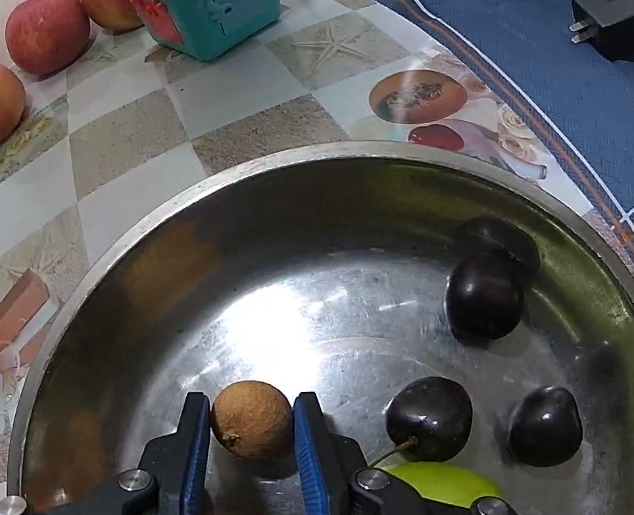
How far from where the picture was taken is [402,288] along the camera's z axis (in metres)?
0.15

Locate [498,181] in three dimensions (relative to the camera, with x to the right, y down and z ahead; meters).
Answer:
(0.063, -0.027, 0.127)

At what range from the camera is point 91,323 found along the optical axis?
0.12 metres

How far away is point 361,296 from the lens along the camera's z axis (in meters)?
0.15

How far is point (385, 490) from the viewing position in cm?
7.2

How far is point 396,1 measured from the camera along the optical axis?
0.24 meters

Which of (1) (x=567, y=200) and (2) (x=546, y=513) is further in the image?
(1) (x=567, y=200)

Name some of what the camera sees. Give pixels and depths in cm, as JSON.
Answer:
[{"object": "small brown round fruit", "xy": [250, 419], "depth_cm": 10.7}]

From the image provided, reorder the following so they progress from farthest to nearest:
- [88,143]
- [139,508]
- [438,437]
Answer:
1. [88,143]
2. [438,437]
3. [139,508]

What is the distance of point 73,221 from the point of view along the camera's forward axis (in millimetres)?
176

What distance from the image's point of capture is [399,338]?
0.14 meters

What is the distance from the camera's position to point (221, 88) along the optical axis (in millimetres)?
208

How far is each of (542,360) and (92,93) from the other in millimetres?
293

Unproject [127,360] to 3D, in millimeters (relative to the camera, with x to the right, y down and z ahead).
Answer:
(-69, 37, 133)

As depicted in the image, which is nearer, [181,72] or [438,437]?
[438,437]

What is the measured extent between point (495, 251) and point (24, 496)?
0.19 m

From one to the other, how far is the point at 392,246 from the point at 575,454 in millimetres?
106

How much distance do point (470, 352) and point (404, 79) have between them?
0.14m
